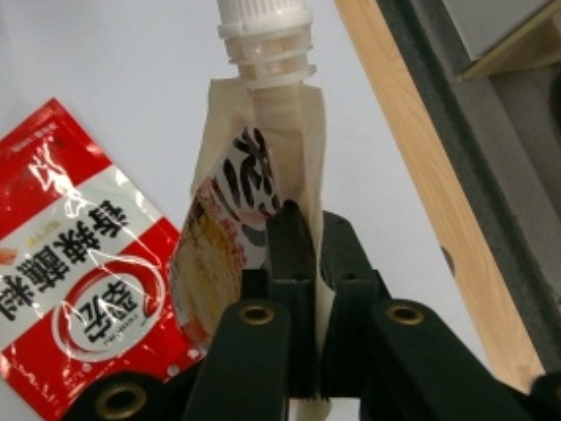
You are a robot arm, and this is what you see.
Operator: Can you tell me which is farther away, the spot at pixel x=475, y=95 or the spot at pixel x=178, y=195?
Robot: the spot at pixel x=475, y=95
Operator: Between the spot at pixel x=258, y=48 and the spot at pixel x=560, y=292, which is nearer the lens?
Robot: the spot at pixel x=258, y=48
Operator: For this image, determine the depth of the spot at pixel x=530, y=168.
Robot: 150.6 centimeters
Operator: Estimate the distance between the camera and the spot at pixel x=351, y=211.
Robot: 42.3 centimeters
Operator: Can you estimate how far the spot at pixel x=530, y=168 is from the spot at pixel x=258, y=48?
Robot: 166.8 centimeters
